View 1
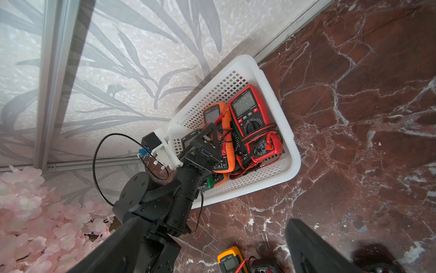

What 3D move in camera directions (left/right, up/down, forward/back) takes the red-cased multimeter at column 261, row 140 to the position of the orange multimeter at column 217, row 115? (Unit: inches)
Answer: Left 3.9 inches, up 2.4 inches, forward 2.3 inches.
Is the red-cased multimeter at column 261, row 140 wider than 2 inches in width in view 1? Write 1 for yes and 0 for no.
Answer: 1
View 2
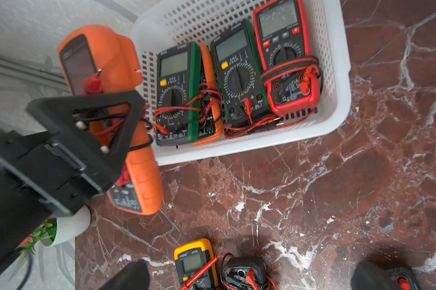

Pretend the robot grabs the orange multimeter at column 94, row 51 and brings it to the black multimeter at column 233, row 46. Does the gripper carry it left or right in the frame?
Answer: Right.
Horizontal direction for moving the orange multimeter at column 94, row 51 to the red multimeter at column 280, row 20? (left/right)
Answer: Right.
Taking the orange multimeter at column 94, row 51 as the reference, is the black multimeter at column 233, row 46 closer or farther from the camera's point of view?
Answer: Farther.
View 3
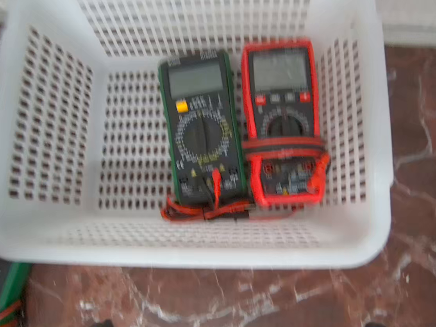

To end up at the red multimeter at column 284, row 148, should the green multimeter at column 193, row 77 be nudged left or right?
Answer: Right.
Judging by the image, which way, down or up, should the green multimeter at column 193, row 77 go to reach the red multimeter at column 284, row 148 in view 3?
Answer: Down.
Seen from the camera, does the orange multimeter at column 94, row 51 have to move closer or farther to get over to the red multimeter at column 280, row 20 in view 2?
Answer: Farther.
